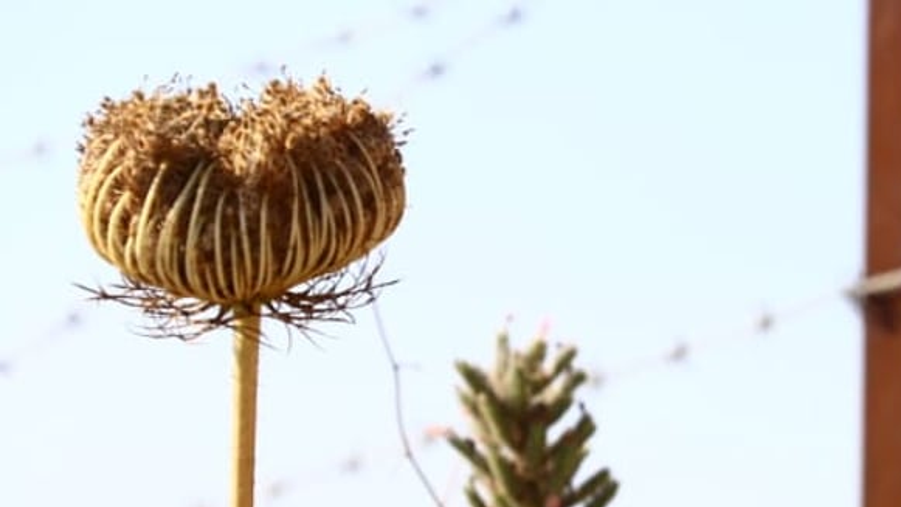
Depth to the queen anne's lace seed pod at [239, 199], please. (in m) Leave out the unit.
0.571

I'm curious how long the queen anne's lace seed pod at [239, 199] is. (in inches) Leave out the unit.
1.9

